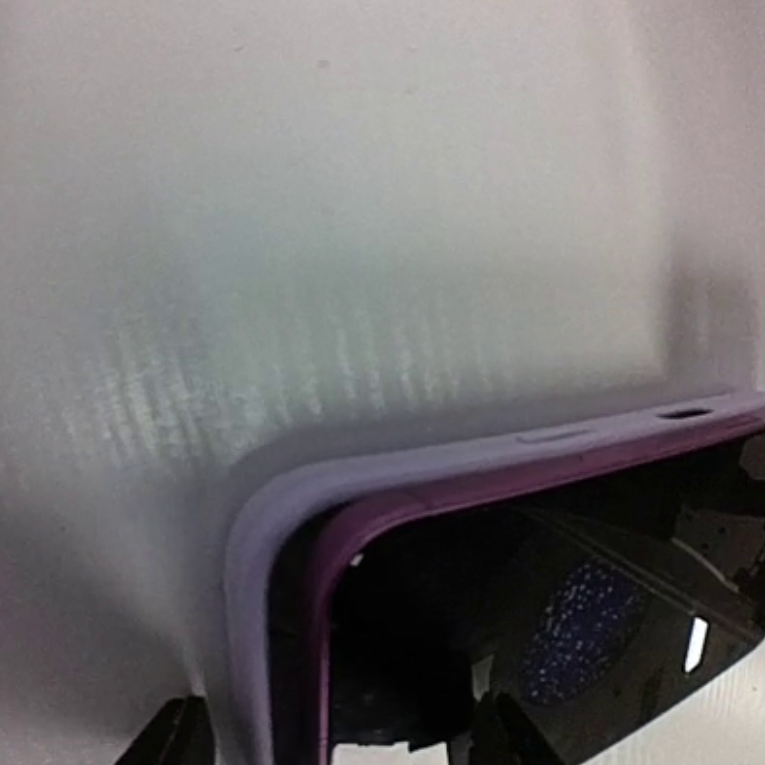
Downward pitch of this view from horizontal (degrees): 57
